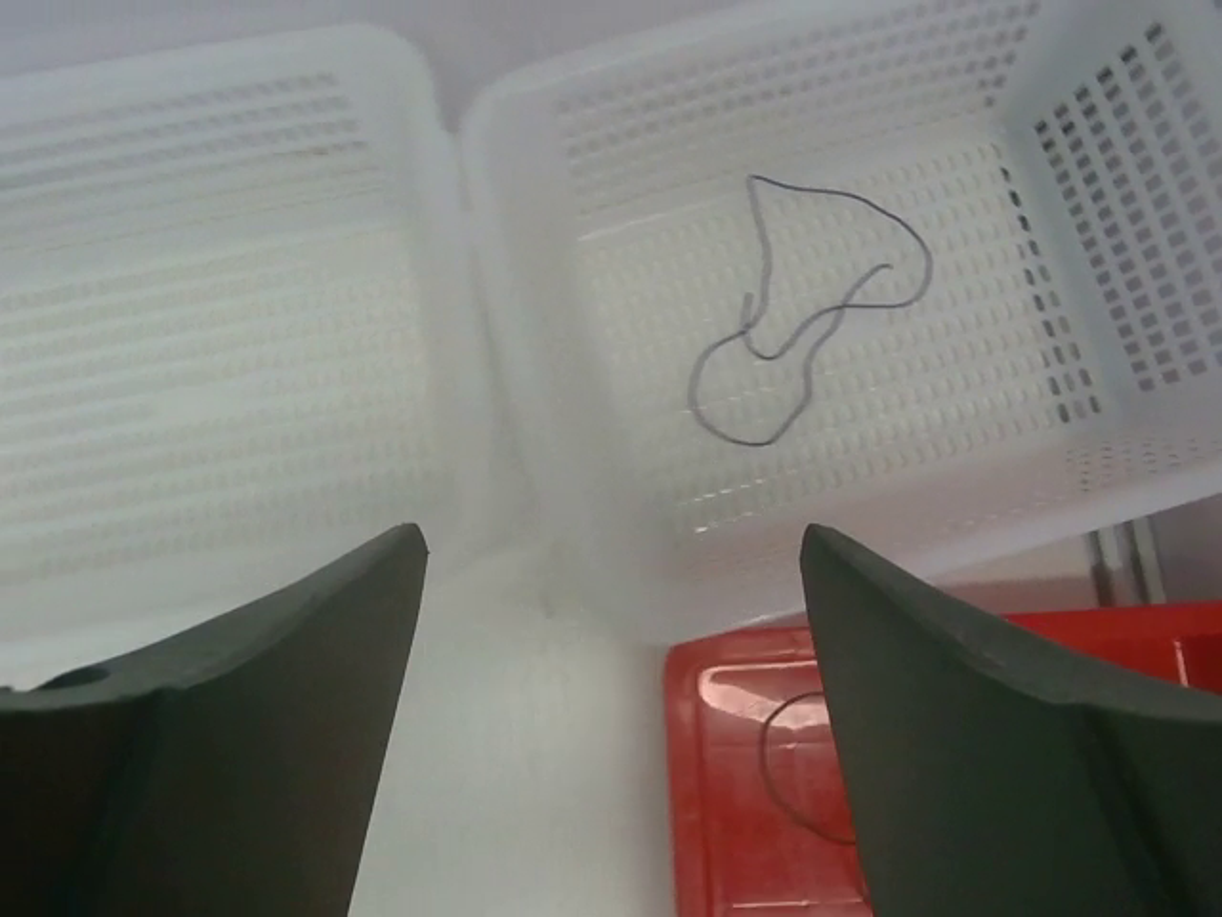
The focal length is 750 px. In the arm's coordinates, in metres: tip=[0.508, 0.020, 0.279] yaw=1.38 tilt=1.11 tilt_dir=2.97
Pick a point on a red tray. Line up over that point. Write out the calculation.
Red tray: at (745, 765)
Spot straight below the gripper: (625, 590)
Gap right in the picture ≈ 0.059 m
Gap up in the picture ≈ -0.083 m
Picture right, in the arm's axes = (cos(yaw), sin(yaw)) = (cos(1.38), sin(1.38)) = (0.190, 0.982)
Picture up, in the arm's axes = (-sin(yaw), cos(yaw)) = (-0.982, 0.190)
Move = gap right * picture right + gap up * picture up = 0.059 * (0.190, 0.982) + (-0.083) * (-0.982, 0.190) = (0.093, 0.042) m
Goal = tip + move = (0.508, 0.020) + (0.093, 0.042) = (0.601, 0.062) m
Distance to move = sqrt(0.093^2 + 0.042^2) = 0.102 m
Lined up before moving (within 0.02 m)? 0.102 >= 0.02, so no
